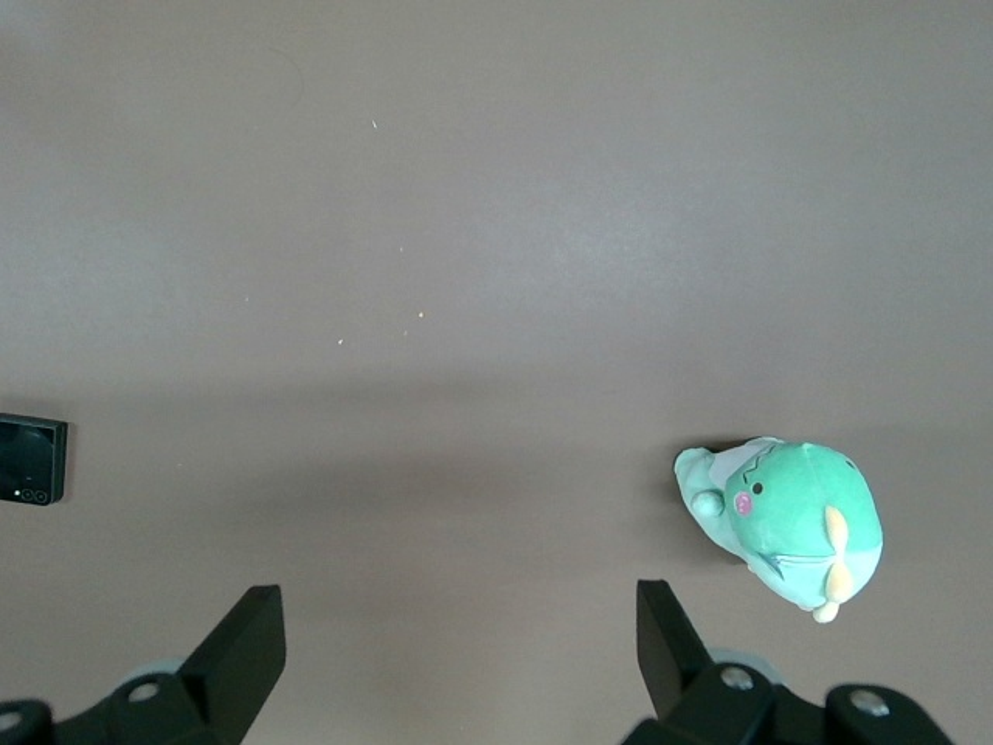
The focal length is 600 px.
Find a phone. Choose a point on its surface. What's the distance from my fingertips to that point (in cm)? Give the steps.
Where the fingertips would meet: pixel (460, 593), depth ~ 16.4 cm
Phone: pixel (30, 460), depth ~ 58.0 cm
Forward = object depth - fingertip depth = 58.0 - 16.4 = 41.6 cm
Right of the fingertips ~ -44.8 cm
Down from the fingertips ~ 2.3 cm
Total distance = sqrt(forward**2 + right**2 + down**2) = sqrt(41.6**2 + (-44.8)**2 + 2.3**2) = 61.2 cm
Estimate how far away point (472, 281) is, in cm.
56.0
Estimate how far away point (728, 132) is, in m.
0.537
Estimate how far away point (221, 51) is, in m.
0.541
